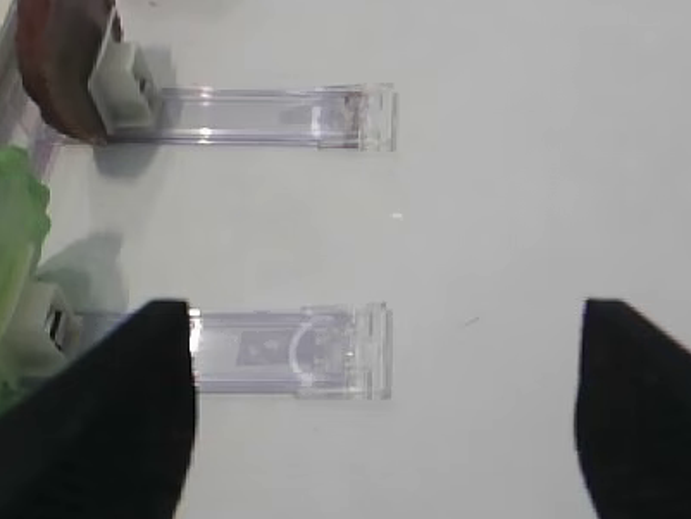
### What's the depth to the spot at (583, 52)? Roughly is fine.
43 centimeters, roughly.

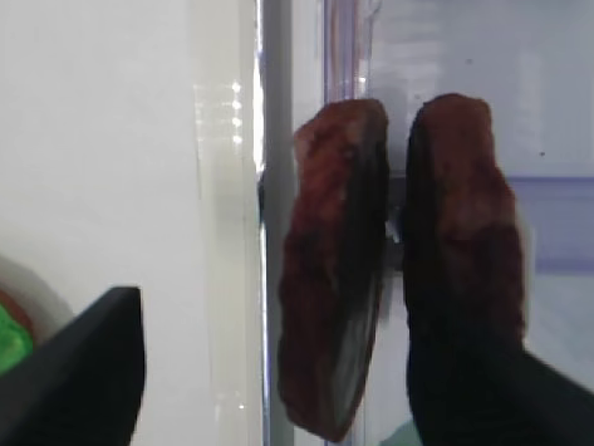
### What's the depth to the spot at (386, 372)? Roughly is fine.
23 centimeters, roughly.

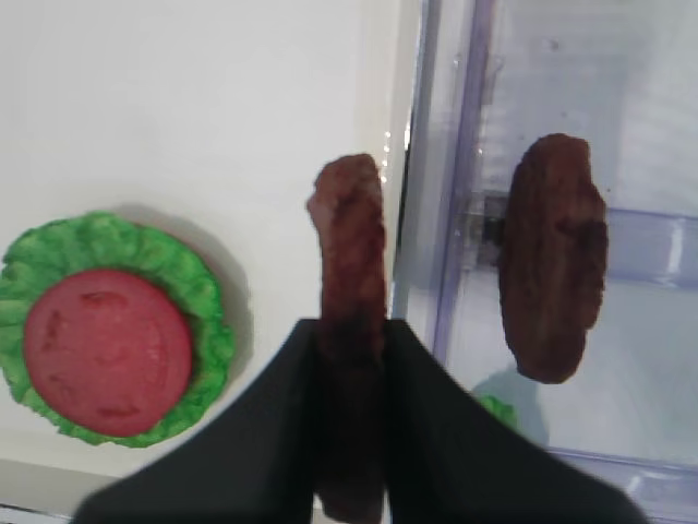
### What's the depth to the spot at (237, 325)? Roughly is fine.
28 centimeters, roughly.

